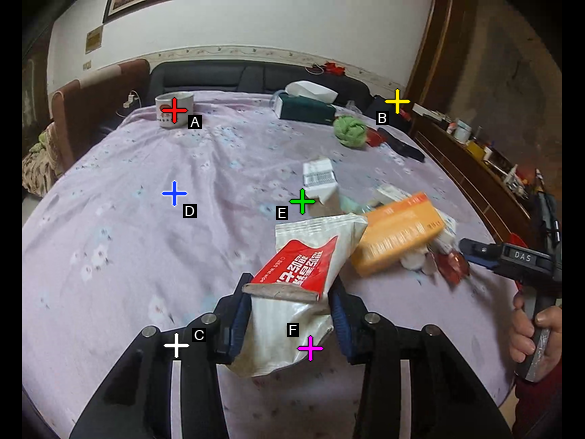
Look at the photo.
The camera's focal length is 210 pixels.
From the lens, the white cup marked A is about 31.0 cm away.
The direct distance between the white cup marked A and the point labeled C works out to 40.8 cm.
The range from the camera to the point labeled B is 146.1 cm.
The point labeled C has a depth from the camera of 6.2 cm.
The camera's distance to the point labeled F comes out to 8.3 cm.
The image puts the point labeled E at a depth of 24.8 cm.
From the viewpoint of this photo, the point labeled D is 21.3 cm away.
